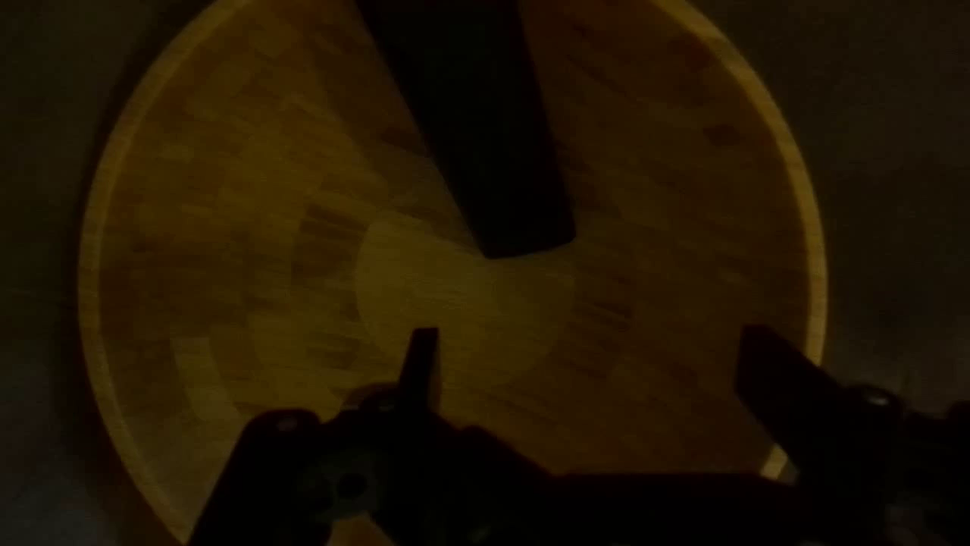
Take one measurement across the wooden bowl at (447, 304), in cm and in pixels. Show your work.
Real size ≈ 27.7 cm
Edge pixels: (81, 282), (816, 203)
Size in pixels = √((816 - 81)² + (282 - 203)²) = 739 px
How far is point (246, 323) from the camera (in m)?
0.28
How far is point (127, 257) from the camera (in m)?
0.22
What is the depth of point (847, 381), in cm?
36.6
